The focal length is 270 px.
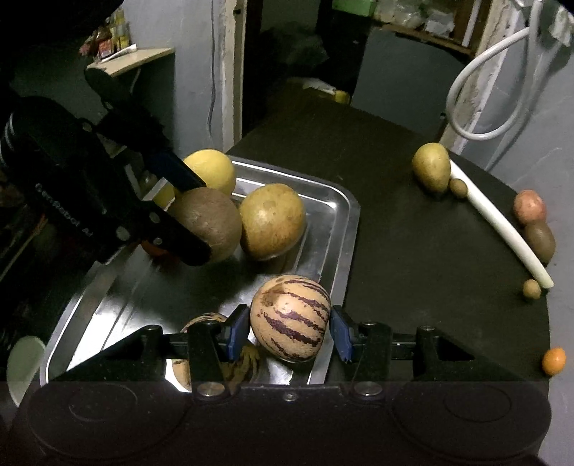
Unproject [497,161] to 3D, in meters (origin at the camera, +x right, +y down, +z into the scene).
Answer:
(0.543, -0.235, 0.527)

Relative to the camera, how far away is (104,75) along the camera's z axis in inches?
4.78

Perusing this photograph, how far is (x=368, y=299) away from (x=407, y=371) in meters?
0.070

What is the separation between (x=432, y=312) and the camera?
8.56 inches

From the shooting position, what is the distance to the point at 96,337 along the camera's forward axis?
168 millimetres

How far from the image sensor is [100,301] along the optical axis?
0.186 m

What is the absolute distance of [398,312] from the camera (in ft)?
0.708

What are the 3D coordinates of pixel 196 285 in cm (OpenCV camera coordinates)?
(-7.8, 2.9, 21.0)

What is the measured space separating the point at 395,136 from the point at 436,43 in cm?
73.9

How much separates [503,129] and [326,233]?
1.820 feet

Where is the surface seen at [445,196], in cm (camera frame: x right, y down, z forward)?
(20.9, -7.4, 32.0)

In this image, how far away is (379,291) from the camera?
22.6 centimetres

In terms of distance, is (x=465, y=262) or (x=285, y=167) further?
(x=285, y=167)

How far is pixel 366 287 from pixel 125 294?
209 mm

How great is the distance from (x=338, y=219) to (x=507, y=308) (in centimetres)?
22.3

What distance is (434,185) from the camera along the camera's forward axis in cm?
29.2

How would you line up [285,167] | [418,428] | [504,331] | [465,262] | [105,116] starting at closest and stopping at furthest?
[418,428], [105,116], [504,331], [465,262], [285,167]

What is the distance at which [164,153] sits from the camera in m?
0.169

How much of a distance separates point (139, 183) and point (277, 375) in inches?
49.54

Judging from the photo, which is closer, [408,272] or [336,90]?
[408,272]

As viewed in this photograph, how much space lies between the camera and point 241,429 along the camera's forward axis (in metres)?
0.043

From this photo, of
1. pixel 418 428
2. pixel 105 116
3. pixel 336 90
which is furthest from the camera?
pixel 336 90
